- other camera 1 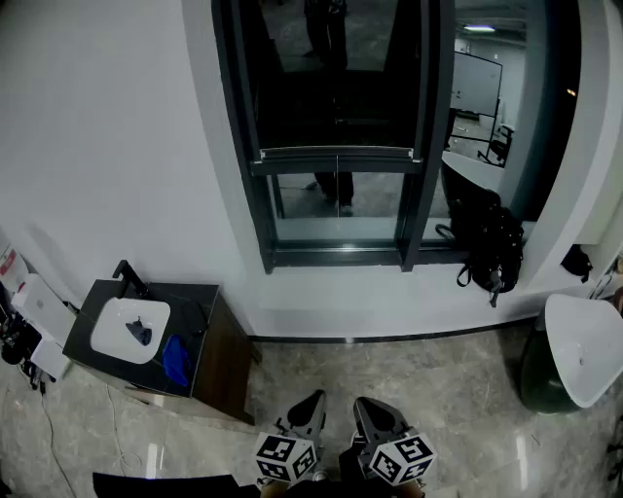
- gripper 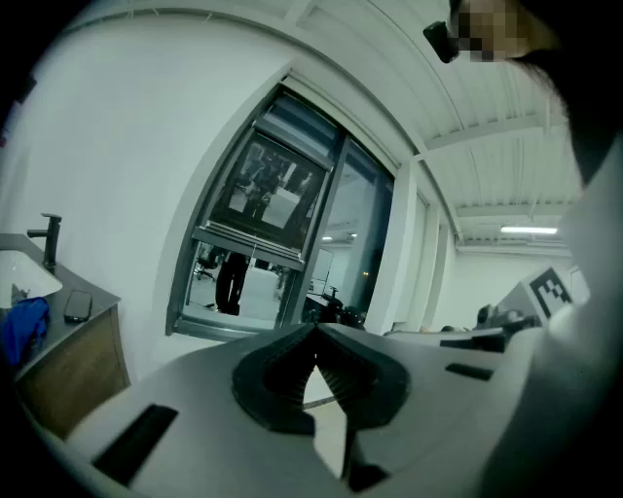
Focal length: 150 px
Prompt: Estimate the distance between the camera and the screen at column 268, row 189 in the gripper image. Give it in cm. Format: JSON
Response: {"answer_cm": 93}

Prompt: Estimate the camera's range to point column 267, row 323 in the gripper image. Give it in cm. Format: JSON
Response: {"answer_cm": 107}

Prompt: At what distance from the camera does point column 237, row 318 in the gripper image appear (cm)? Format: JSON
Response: {"answer_cm": 97}

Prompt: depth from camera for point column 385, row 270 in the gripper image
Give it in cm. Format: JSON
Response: {"answer_cm": 140}

